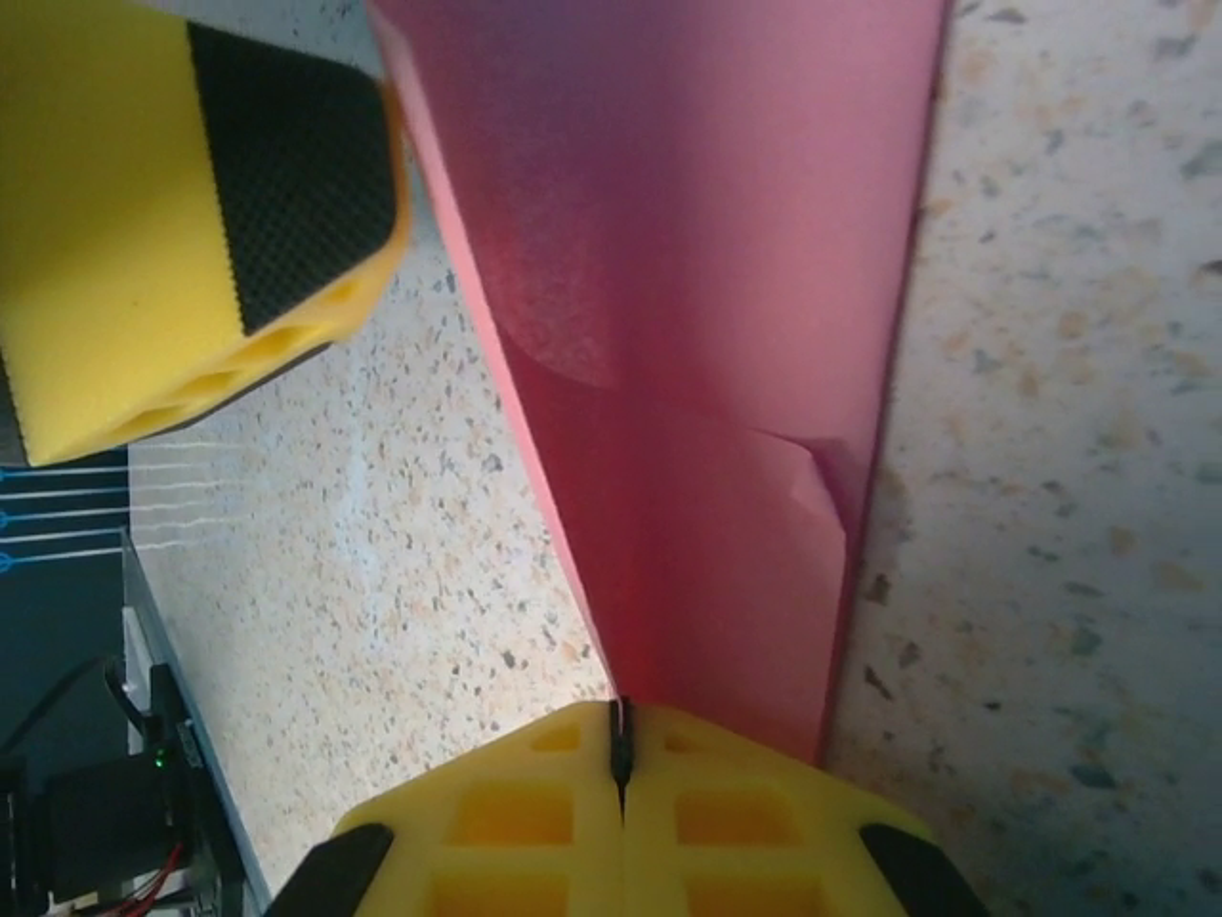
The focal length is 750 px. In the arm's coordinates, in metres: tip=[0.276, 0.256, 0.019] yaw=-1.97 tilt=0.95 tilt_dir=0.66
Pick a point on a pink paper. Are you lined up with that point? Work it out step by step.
Pink paper: at (707, 383)
Where the gripper would land if lowered straight down: (700, 717)
Error right in the image ≈ 0.007 m
Error up in the image ≈ 0.044 m
Image right, in the arm's axes = (cos(yaw), sin(yaw)) = (cos(-1.97), sin(-1.97)) = (-0.389, -0.921)
Image up, in the arm's axes = (-sin(yaw), cos(yaw)) = (0.921, -0.389)
Move = error right * image right + error up * image up = 0.007 * (-0.389, -0.921) + 0.044 * (0.921, -0.389) = (0.038, -0.024) m
Goal = tip + move = (0.276, 0.256) + (0.038, -0.024) = (0.314, 0.232) m
Distance to move = sqrt(0.038^2 + (-0.024)^2) = 0.045 m
Lined up (within 0.02 m)? 0.045 >= 0.02, so no
